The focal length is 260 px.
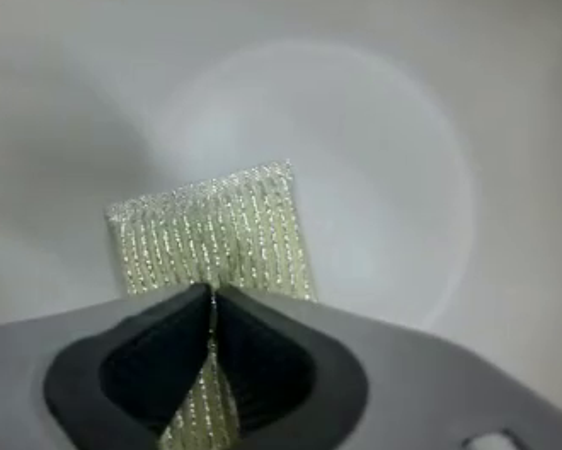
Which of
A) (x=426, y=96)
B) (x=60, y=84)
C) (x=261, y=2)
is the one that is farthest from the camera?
(x=426, y=96)

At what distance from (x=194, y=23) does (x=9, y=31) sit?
8.7 centimetres

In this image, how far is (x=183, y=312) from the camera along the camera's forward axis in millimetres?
91

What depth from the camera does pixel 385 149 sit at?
5.50 inches

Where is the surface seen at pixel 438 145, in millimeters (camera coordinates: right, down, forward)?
(92, -40, 140)

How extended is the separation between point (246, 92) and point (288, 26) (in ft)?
0.15

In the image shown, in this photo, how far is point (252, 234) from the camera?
0.414 feet

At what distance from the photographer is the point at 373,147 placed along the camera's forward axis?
13.9 cm

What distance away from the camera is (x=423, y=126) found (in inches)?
5.48

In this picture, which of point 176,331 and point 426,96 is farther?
point 426,96

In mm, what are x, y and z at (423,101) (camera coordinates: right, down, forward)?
(86, -66, 137)

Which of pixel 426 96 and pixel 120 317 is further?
pixel 426 96

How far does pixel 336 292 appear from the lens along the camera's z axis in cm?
13.6

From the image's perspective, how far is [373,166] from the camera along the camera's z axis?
0.458ft

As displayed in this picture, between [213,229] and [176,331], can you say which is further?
[213,229]

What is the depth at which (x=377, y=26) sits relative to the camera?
0.393ft

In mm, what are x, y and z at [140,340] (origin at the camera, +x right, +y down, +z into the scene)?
(-38, 35, 67)

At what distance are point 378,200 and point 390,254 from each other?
0.03 metres

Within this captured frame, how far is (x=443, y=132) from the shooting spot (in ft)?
0.46

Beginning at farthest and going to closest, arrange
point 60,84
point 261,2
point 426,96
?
point 426,96, point 261,2, point 60,84

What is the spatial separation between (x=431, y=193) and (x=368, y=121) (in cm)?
5.3

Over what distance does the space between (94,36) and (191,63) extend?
51mm

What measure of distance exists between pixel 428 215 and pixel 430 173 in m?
0.02
